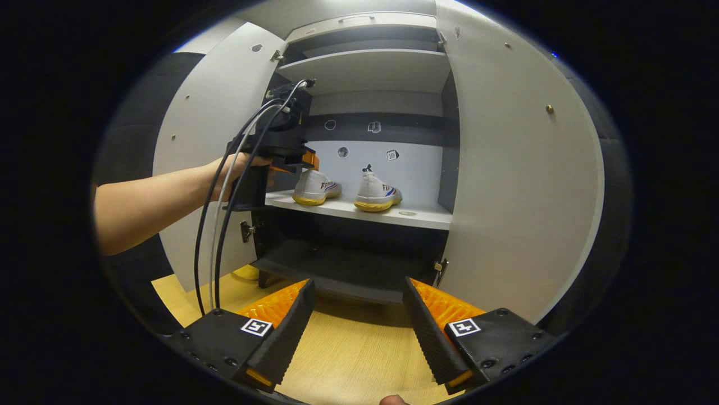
Distance from camera: which is greater, pixel 364,81 or pixel 252,178?
Answer: pixel 364,81
Tell me whether pixel 309,269 is closer to the camera than pixel 305,297. True or false?
Answer: False
Pixel 282,232 or pixel 428,313, which one's closer?
Answer: pixel 428,313
how far away is pixel 309,269 from pixel 332,149
(in cm) Roughly is fine. Digits only.
Answer: 44
How far does the camera sit from pixel 332,149 (cm)? Roughly is fine. Digits only.
Answer: 59
